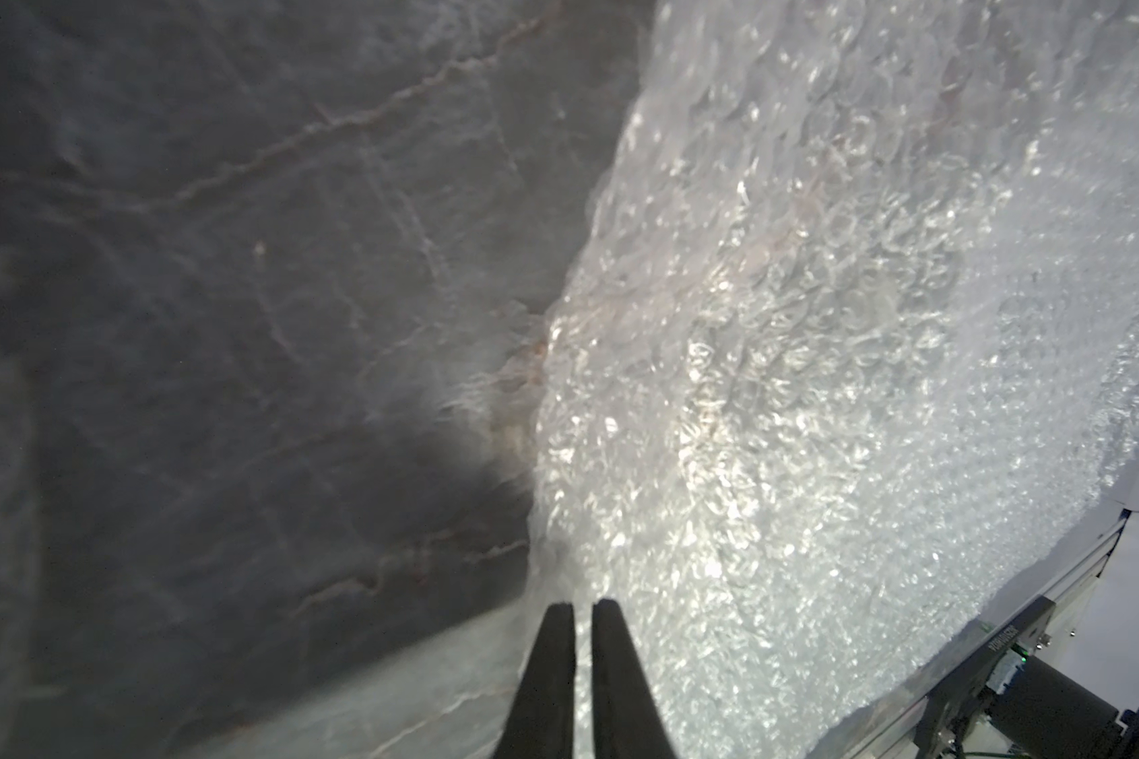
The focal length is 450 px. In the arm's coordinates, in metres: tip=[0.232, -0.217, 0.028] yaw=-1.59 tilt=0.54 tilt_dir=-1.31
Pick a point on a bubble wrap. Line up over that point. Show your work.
Bubble wrap: at (871, 331)
Where the gripper would land: (545, 586)
Error right in the picture ~ 0.079 m
Error up in the picture ~ 0.052 m
Picture right, in the arm's axes = (cos(yaw), sin(yaw)) = (cos(-1.59), sin(-1.59)) = (-0.019, -1.000)
Picture up, in the arm's axes = (-sin(yaw), cos(yaw)) = (1.000, -0.019)
Move = error right * picture right + error up * picture up = 0.079 * (-0.019, -1.000) + 0.052 * (1.000, -0.019) = (0.050, -0.080) m
Goal = tip + move = (0.232, -0.217) + (0.050, -0.080) = (0.282, -0.297) m
Length of the move = sqrt(0.050**2 + (-0.080)**2) = 0.094 m
Lined up already (within 0.02 m)? 0.094 >= 0.02, so no
